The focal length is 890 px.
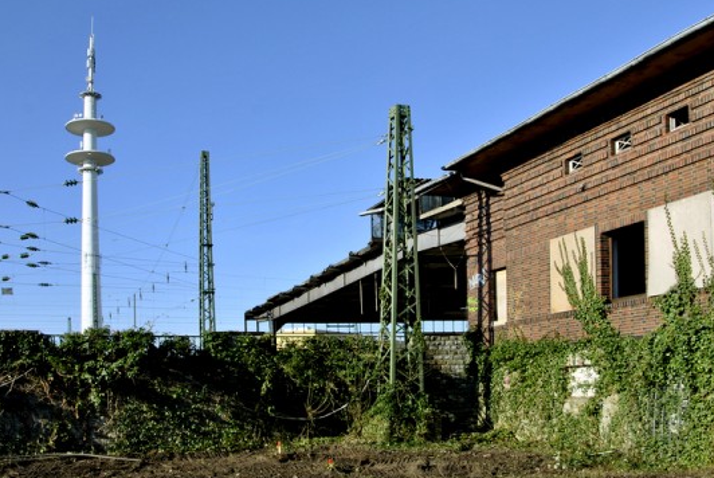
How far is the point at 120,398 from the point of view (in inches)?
940

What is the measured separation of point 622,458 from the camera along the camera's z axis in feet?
58.7

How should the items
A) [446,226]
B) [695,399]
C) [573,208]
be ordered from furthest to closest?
[446,226], [573,208], [695,399]

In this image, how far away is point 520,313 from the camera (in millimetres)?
23703

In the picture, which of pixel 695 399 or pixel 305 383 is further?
pixel 305 383

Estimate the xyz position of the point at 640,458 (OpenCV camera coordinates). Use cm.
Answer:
(568, 439, 1773)

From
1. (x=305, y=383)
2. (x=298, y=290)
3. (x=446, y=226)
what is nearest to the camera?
(x=305, y=383)

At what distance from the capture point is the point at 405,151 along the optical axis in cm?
2552

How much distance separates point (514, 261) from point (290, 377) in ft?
24.1

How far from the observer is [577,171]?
21484 mm

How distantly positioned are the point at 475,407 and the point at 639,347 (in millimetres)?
8485

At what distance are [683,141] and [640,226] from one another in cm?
238

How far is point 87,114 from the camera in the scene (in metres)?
69.4

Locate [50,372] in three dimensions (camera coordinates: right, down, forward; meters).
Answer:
(-8.12, 3.54, 23.45)

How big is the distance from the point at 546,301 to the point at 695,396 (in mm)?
6120

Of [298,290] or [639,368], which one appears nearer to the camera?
[639,368]

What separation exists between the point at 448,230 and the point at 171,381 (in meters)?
10.5

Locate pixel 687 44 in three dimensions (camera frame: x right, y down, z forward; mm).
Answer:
(6292, -3688, 16844)

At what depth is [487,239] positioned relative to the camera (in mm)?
25812

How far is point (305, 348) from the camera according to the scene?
2627 cm

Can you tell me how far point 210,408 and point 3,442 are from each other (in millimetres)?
5324

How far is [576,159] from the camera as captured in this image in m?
21.9
